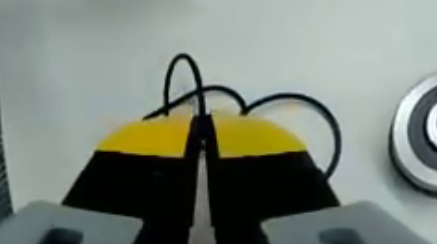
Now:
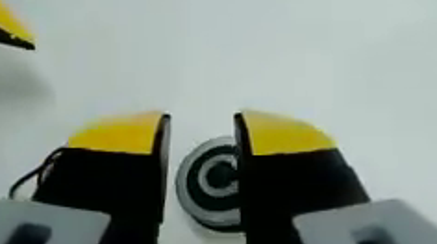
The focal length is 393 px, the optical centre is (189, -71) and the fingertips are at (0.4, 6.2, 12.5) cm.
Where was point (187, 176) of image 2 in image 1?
[409, 121]
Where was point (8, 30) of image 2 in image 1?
out of view
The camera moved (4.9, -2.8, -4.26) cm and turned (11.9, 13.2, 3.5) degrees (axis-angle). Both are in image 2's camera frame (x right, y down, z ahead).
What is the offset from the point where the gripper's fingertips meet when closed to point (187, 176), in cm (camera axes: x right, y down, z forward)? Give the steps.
Same point in image 1: (409, 121)
Lens distortion: too large to triangulate
Depth by eye ≈ 14.0 cm
Right of the camera ≈ -0.1 cm
Down from the camera ≈ 10.3 cm
Offset = (right, down, depth) − fingertips = (-0.1, 10.3, 14.0) − (0.4, 6.2, 12.5) = (-0.5, 4.1, 1.5) cm
Would closing now pinch that exact spot? no
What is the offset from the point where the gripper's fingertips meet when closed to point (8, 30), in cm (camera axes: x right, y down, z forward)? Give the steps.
Same point in image 1: out of view, so can't triangulate
Depth by eye ≈ 21.9 cm
Right of the camera ≈ -11.2 cm
Down from the camera ≈ 6.3 cm
Offset = (right, down, depth) − fingertips = (-11.2, 6.3, 21.9) − (0.4, 6.2, 12.5) = (-11.6, 0.1, 9.4) cm
Would closing now pinch that exact spot? no
